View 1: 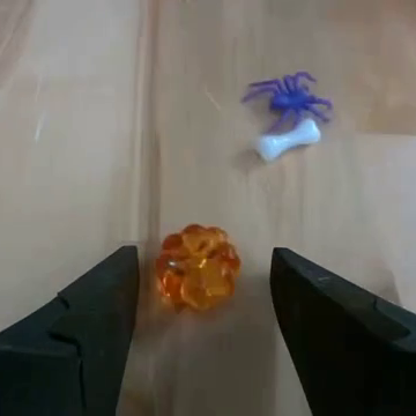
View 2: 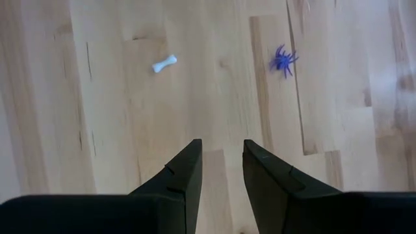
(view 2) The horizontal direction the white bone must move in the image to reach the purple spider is right.
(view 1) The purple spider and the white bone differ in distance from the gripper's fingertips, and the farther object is the purple spider.
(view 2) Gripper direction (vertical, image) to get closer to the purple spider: up.
